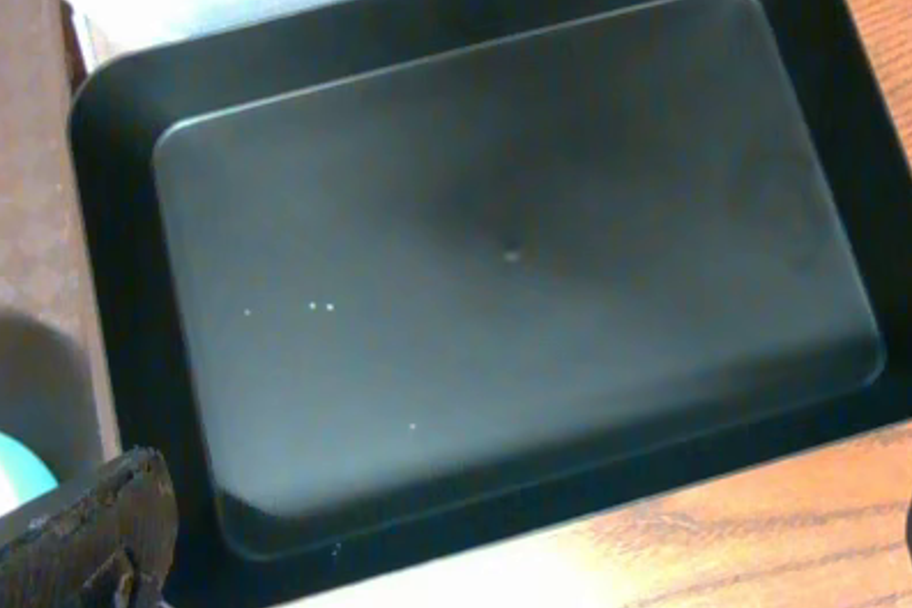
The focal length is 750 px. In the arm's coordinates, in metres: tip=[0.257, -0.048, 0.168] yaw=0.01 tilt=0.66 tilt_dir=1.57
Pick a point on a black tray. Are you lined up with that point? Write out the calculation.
Black tray: at (521, 270)
Spot straight below the gripper: (527, 458)
Error right in the image ≈ -0.003 m
Error up in the image ≈ 0.068 m
Image right, in the arm's axes = (cos(yaw), sin(yaw)) = (cos(0.01), sin(0.01)) = (1.000, 0.010)
Image up, in the arm's axes = (-sin(yaw), cos(yaw)) = (-0.010, 1.000)
Move = error right × image right + error up × image up = -0.003 × (1.000, 0.010) + 0.068 × (-0.010, 1.000) = (-0.004, 0.068) m
Target = tip + move = (0.257, -0.048) + (-0.004, 0.068) = (0.253, 0.020) m
Distance to move = √((-0.004)² + 0.068²) = 0.068 m
Lined up (within 0.02 m)? 0.068 ≥ 0.02, so no
